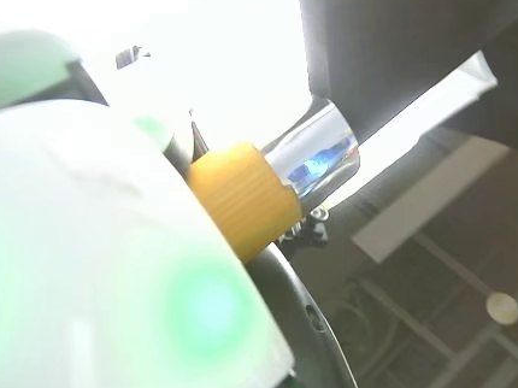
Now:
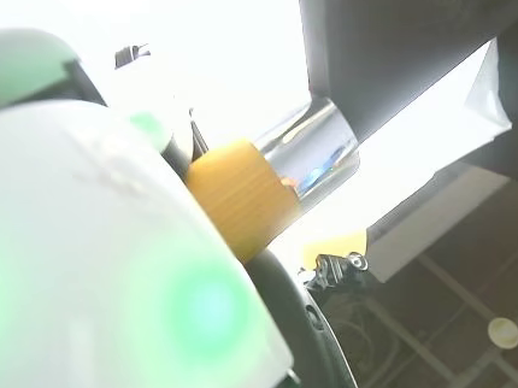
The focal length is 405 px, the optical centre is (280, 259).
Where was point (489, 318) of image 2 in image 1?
[487, 294]
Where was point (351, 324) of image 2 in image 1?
[349, 307]
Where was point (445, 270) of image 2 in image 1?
[441, 248]
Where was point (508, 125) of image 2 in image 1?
[493, 81]
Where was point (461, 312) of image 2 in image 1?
[459, 289]
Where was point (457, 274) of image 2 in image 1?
[454, 251]
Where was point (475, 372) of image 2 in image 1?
[474, 349]
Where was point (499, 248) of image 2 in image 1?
[496, 224]
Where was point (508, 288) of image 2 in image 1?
[506, 263]
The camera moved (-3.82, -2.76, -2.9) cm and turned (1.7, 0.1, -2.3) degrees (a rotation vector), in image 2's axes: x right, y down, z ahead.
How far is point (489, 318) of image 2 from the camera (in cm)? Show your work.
In image 1: (487, 294)
Lens distortion: small
Without the rotation = (487, 294) rotated by (-1.7, -0.1, 2.3) degrees = (485, 314)
Parallax in x = 485 - 489 = -4 px, too small to triangulate
Depth by eye ≈ 237.8 cm
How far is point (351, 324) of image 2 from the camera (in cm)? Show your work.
In image 1: (349, 307)
Lens distortion: small
Without the rotation = (349, 307) rotated by (-1.7, -0.1, 2.3) degrees = (346, 322)
Parallax in x = 346 - 351 = -5 px, too small to triangulate
Depth by eye ≈ 239.4 cm
